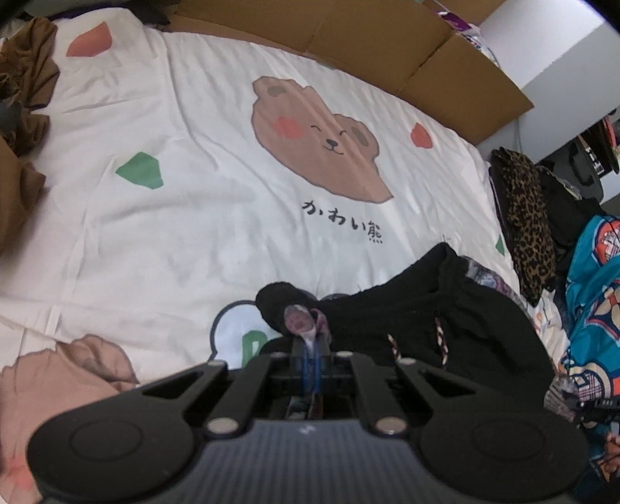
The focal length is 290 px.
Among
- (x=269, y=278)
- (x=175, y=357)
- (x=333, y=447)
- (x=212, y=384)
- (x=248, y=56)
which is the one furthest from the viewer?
(x=248, y=56)

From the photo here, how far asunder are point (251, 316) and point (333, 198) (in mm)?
158

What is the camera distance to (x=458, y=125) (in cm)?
46.5

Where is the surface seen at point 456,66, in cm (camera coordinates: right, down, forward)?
(25.6, -34.7, 33.9)

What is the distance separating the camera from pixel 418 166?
0.404 meters

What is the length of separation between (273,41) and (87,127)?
0.396 m

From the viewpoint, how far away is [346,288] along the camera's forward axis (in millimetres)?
273

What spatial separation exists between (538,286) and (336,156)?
1.424ft

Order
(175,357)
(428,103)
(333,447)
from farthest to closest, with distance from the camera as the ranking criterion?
(428,103) > (175,357) > (333,447)

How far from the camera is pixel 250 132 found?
0.289 metres

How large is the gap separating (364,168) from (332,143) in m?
0.052

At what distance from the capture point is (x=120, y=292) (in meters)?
0.189

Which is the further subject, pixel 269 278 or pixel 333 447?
pixel 269 278

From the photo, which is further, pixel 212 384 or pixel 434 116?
pixel 434 116

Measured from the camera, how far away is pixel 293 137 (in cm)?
31.1

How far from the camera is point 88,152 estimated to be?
0.203 metres

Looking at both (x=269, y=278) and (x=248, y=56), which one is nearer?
(x=269, y=278)

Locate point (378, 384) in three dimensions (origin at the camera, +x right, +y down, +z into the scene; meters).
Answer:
(0.021, 0.032, 0.075)

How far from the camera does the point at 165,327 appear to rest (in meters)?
0.197

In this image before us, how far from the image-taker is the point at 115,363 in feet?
0.556

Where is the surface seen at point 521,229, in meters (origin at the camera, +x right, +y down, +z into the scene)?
(0.403, -0.077, 0.414)

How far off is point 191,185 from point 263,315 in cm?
13.7

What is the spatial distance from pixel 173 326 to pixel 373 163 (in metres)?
0.310
